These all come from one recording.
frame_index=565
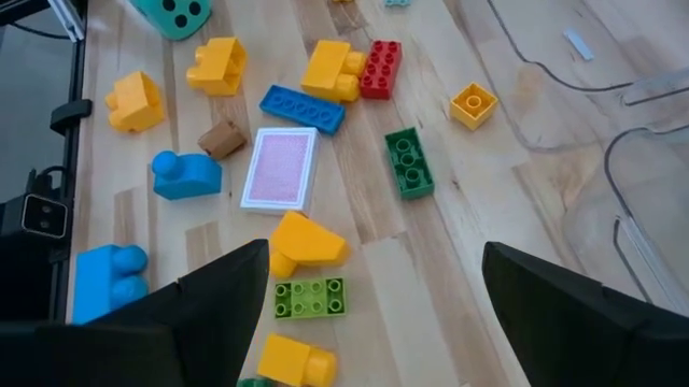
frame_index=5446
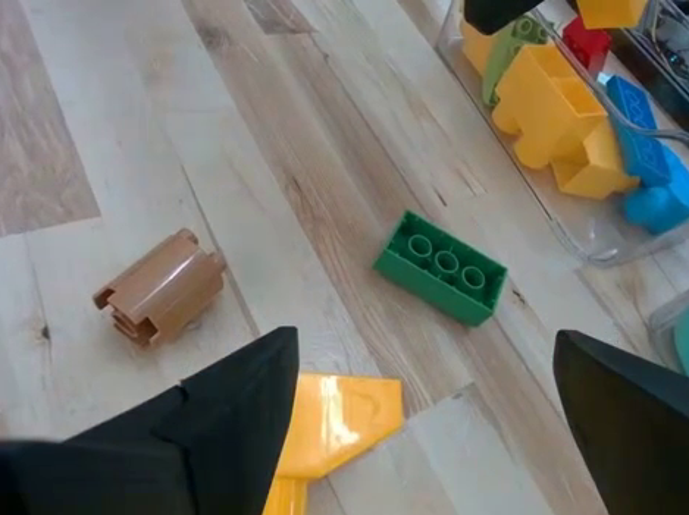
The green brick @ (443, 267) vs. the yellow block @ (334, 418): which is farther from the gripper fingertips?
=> green brick
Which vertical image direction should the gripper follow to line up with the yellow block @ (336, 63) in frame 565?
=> up
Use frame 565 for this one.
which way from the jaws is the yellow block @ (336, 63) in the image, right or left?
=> left
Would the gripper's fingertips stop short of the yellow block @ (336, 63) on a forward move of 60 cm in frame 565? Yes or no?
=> no
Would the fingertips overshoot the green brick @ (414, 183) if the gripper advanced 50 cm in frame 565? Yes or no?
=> yes
